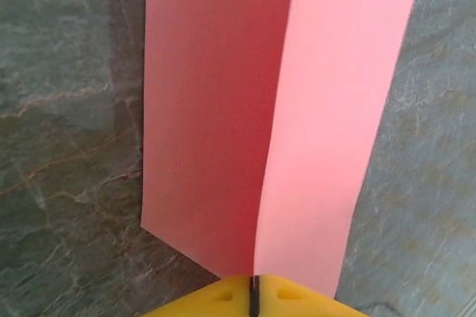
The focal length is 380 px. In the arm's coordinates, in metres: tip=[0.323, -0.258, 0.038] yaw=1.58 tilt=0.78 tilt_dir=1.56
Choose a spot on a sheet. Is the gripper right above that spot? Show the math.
Sheet: at (234, 95)
Where the gripper would land: (191, 246)
Gap right in the picture ≈ 0.000 m
Gap up in the picture ≈ 0.050 m
Picture right, in the arm's axes = (cos(yaw), sin(yaw)) = (cos(1.58), sin(1.58)) = (-0.009, 1.000)
Picture up, in the arm's axes = (-sin(yaw), cos(yaw)) = (-1.000, -0.009)
Move = gap right * picture right + gap up * picture up = 0.000 * (-0.009, 1.000) + 0.050 * (-1.000, -0.009) = (-0.050, 0.000) m
Goal = tip + move = (0.323, -0.258) + (-0.050, 0.000) = (0.273, -0.258) m
Length of the move = sqrt((-0.050)^2 + 0.000^2) = 0.050 m
Lined up (within 0.02 m)? 0.050 >= 0.02, so no
